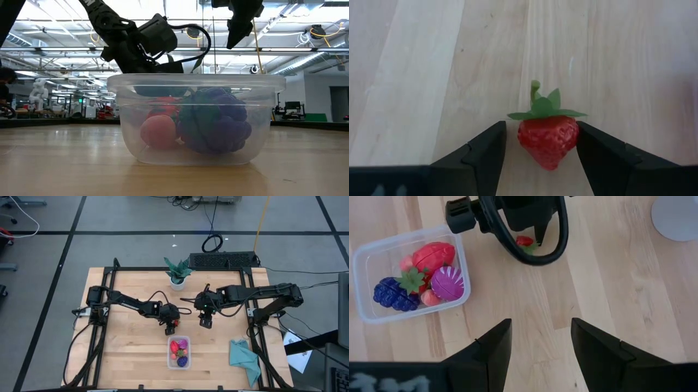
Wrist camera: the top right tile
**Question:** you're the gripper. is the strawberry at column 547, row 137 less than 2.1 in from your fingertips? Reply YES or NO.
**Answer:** YES.

